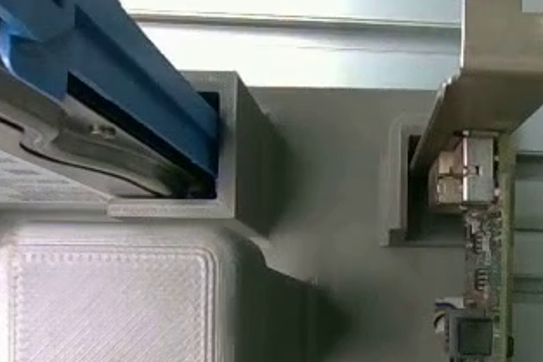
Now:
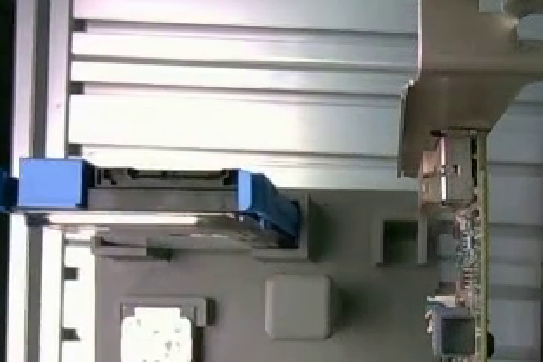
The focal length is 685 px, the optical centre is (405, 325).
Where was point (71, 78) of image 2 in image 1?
out of view
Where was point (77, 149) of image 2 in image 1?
out of view
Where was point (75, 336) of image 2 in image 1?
out of view
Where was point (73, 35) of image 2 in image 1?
out of view
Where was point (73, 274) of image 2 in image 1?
out of view
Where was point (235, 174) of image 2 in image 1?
out of view
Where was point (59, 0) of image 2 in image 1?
out of view
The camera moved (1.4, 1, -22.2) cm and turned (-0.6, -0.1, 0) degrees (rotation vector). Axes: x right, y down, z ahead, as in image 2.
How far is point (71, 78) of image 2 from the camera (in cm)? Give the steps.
Same point in image 1: out of view, so can't triangulate
Depth by eye ≈ 44.1 cm
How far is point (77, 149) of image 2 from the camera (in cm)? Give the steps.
Same point in image 1: out of view, so can't triangulate
Depth by eye ≈ 44.6 cm
